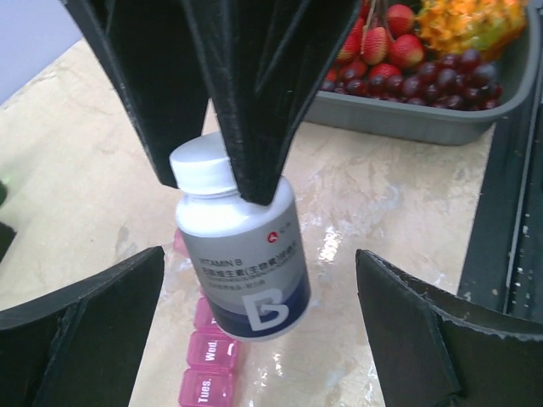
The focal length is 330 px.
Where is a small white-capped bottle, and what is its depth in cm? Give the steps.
Position in the image: (243, 245)
Edge pixels: (186, 245), (299, 226)
Span in pixels = √((299 − 186)² + (245 − 226)²) = 115 px
Real span ≈ 4.5 cm
Depth = focal length × real span / span in pixels = 330 × 4.5 / 115 = 12.9 cm
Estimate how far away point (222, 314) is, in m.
0.141
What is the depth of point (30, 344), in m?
0.071
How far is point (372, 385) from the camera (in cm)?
25.5
